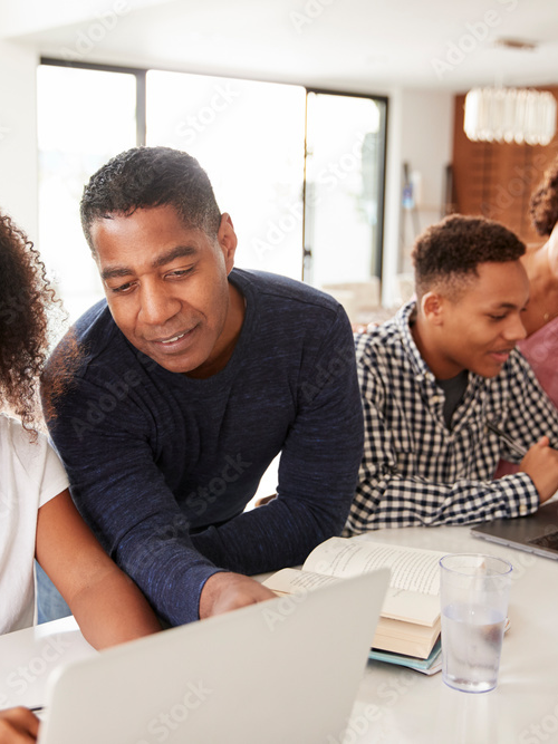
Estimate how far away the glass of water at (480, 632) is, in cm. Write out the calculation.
Edges: (475, 554), (475, 693)
True size ≈ 15.1 cm
Apparent size = 693 - 554 = 139 px
Focal length ≈ 880 px
Depth = focal length * true size / apparent size = 880 * 15.1 / 139 = 95.6 cm
